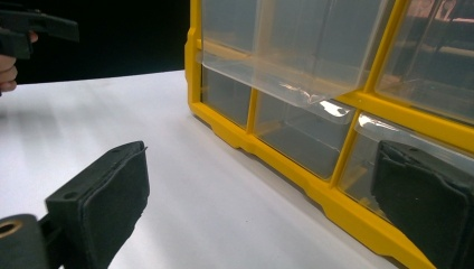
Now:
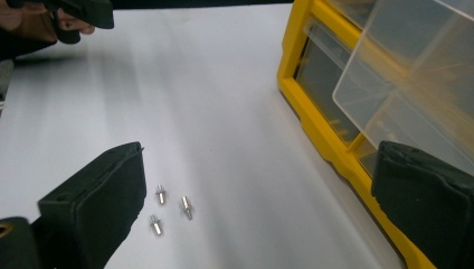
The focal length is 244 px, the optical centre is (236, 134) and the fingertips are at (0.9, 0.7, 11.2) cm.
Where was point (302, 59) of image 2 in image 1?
[203, 87]
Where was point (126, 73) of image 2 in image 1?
[49, 122]
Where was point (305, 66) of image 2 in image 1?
[208, 92]
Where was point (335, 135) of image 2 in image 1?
[236, 126]
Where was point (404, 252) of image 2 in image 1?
[303, 185]
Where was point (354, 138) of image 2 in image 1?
[249, 122]
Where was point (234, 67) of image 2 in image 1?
[153, 107]
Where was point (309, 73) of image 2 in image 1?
[211, 96]
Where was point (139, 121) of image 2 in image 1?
[64, 153]
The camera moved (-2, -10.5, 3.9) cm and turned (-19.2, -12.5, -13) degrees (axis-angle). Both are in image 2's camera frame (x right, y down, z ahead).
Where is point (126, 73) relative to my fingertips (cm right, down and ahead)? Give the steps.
Same point in image 1: (49, 122)
Lens distortion: small
With the camera's turn undone = (49, 122) rotated by (19.2, 12.5, 13) degrees = (125, 7)
Shift in y = 7 - 73 = -66 px
Pixels from centre = 7 - 134 = -127 px
Depth = (focal length × move down - pixels from centre × move ahead) / shift = (244 × (-10.5) - (-127) × 3.9) / (-66) = (-2562 - (-495.3)) / (-66) = -2066.7 / (-66) = 31.3 cm
Right of the camera = (x - centre x) × depth / focal length = (126 - 236) × 31.3 / 244 = -14.1 cm
Down from the camera = (y - centre y) × depth / focal length = (73 - 134) × 31.3 / 244 = -7.8 cm
Offset = (right, down, depth) - fingertips = (-14.1, -7.8, 31.3) - (0.9, 0.7, 11.2) = (-15.0, -8.5, 20.1) cm
Is that point where the fingertips would close? no
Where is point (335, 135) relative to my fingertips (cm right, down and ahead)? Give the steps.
Same point in image 1: (236, 126)
Lens distortion: small
With the camera's turn undone = (236, 126) rotated by (19.2, 12.5, 13) degrees = (304, 46)
Shift in y = 46 - 135 = -89 px
Pixels from centre = 46 - 134 = -88 px
Depth = (focal length × move down - pixels from centre × move ahead) / shift = (244 × (-10.5) - (-88) × 3.9) / (-89) = (-2562 - (-343.2)) / (-89) = -2218.8 / (-89) = 24.9 cm
Right of the camera = (x - centre x) × depth / focal length = (335 - 236) × 24.9 / 244 = 10.1 cm
Down from the camera = (y - centre y) × depth / focal length = (135 - 134) × 24.9 / 244 = 0.1 cm
Offset = (right, down, depth) - fingertips = (10.1, 0.1, 24.9) - (0.9, 0.7, 11.2) = (9.2, -0.6, 13.7) cm
Is that point where the fingertips would close? no
